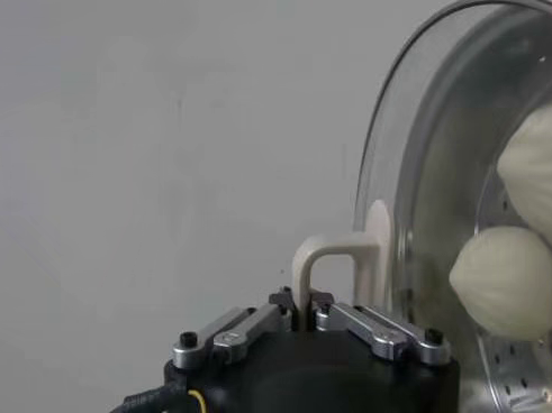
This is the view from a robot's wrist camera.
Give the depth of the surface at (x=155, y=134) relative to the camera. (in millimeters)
492
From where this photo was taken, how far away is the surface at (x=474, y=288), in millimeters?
240
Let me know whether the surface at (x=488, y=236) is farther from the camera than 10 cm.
Yep.
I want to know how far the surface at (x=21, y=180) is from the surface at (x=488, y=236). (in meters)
0.561
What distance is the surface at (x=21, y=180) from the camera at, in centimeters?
50.8
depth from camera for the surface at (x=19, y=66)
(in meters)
0.495
